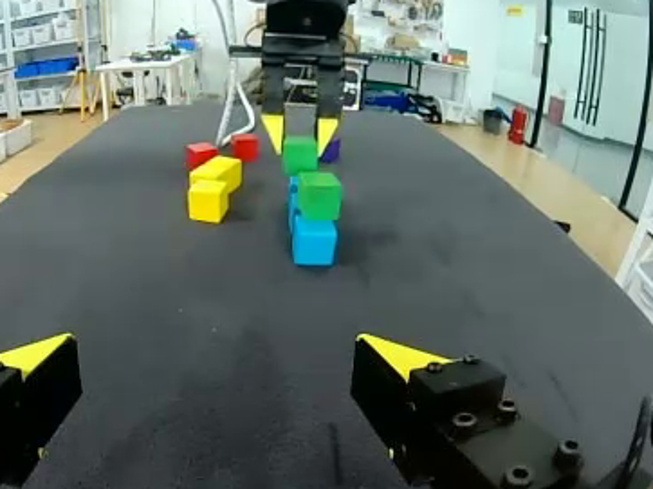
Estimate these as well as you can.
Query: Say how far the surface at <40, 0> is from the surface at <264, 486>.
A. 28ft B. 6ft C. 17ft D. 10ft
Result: C
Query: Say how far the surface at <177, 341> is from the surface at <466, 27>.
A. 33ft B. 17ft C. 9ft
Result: B
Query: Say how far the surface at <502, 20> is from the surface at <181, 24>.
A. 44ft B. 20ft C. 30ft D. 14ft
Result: D
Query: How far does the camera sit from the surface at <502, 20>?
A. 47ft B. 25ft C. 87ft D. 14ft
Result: D
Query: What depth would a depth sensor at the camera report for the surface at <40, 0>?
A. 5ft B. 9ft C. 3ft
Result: B
